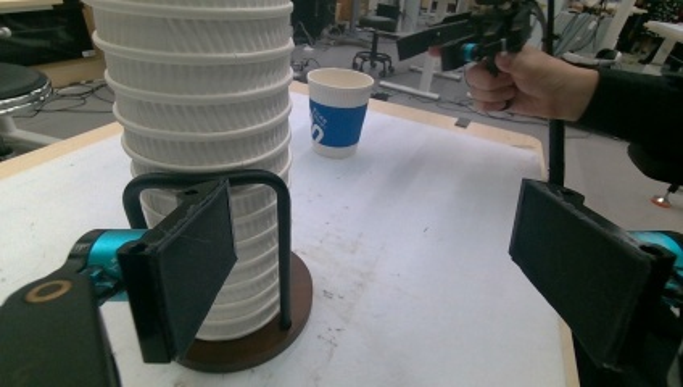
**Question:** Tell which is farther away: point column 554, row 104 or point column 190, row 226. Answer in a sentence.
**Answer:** Point column 554, row 104 is further away.

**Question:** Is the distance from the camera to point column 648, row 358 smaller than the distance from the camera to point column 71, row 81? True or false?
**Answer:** true

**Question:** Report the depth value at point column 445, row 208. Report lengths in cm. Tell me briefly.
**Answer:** Close to 36.6 centimetres.

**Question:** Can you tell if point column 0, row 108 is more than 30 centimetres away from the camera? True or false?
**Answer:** true

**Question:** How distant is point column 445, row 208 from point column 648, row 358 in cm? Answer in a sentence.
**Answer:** It comes to 30.3 centimetres.

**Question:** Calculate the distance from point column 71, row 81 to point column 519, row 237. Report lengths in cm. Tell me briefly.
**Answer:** 293.6 centimetres

